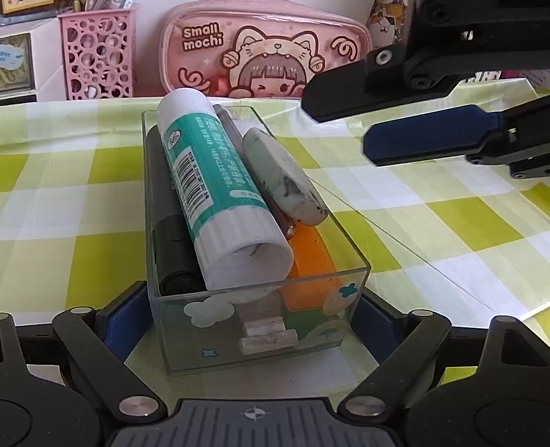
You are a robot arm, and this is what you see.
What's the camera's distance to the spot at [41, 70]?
About 0.250 m
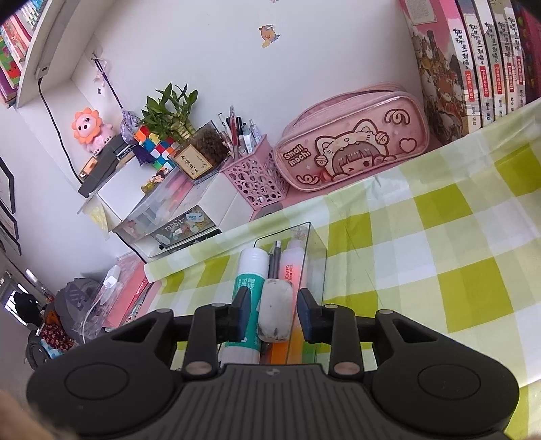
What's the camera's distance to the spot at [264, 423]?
About 0.040 m
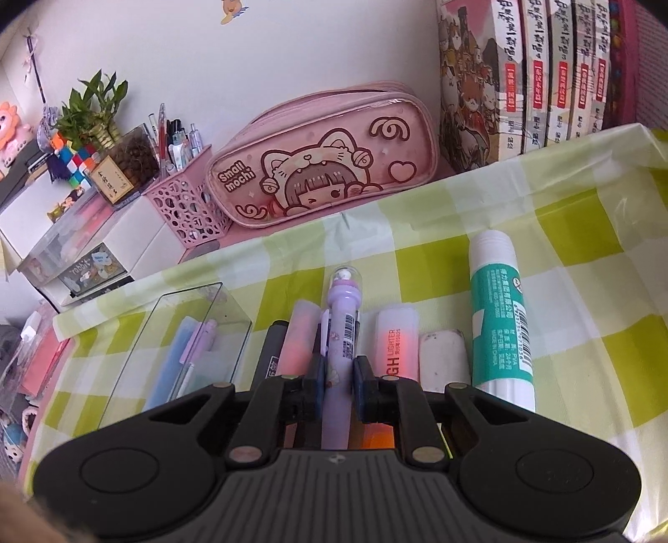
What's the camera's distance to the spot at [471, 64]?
About 0.165 m
